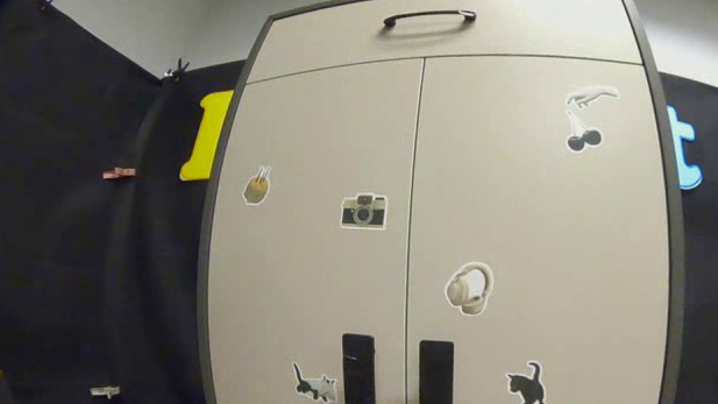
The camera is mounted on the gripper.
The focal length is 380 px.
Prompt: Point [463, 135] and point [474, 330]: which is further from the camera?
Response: point [463, 135]

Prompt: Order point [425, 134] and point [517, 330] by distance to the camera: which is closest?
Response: point [517, 330]

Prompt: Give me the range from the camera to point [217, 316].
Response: 45.3 cm

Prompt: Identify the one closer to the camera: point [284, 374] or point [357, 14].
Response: point [284, 374]

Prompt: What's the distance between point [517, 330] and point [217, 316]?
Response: 37.0 cm

